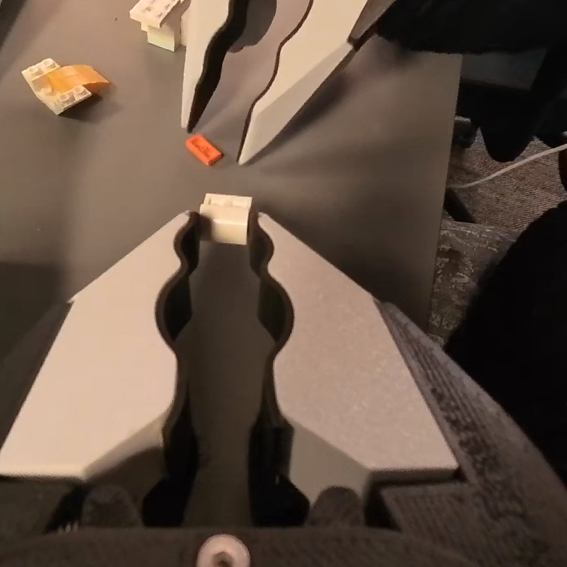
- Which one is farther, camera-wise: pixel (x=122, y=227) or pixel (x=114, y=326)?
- I'd go with pixel (x=122, y=227).
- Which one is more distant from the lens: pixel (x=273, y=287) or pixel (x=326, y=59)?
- Pixel (x=326, y=59) is farther.
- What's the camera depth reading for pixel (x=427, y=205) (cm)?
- I'd estimate 21.8 centimetres.
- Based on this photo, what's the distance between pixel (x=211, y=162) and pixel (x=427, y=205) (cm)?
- approx 10.3 centimetres
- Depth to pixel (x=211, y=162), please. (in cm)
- Close to 20.1 centimetres.
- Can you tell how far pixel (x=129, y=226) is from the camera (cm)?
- Looks like 18.1 centimetres.
